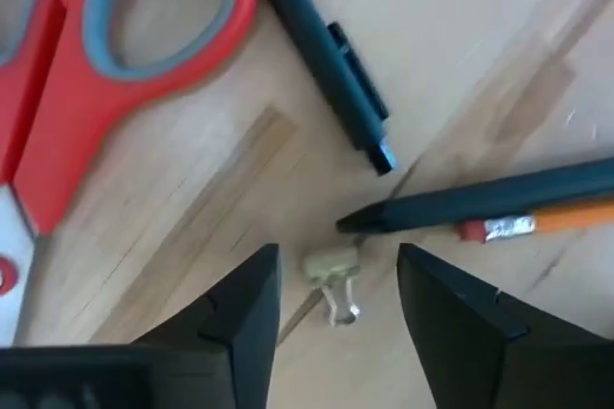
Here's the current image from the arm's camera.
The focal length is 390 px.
Operator: If you convert top-origin pixel y to y-up coordinates using y' = height - y, which has the smaller y', the red-handled scissors at pixel (65, 114) or the orange pencil at pixel (597, 215)?
Robot: the orange pencil
Operator: If this image were split down the middle into two tiles, which tile would lack the orange pencil at pixel (597, 215), left or right?
Robot: left
Operator: Wedging a spacer between the red-handled scissors at pixel (65, 114) and the black pen at pixel (526, 193), should it be placed just left or right of the black pen at pixel (526, 193) in the image?
Robot: left
Operator: Sweeping across the image from its left edge, which of the red-handled scissors at pixel (65, 114) or the black pen at pixel (526, 193) would the gripper draw level with first?
Robot: the red-handled scissors
Operator: Drawing a vertical line through the orange pencil at pixel (597, 215), how many of the small pale binder clip at pixel (333, 274) and the orange pencil at pixel (597, 215) lie strictly to its right in the picture: one or none?
Robot: none
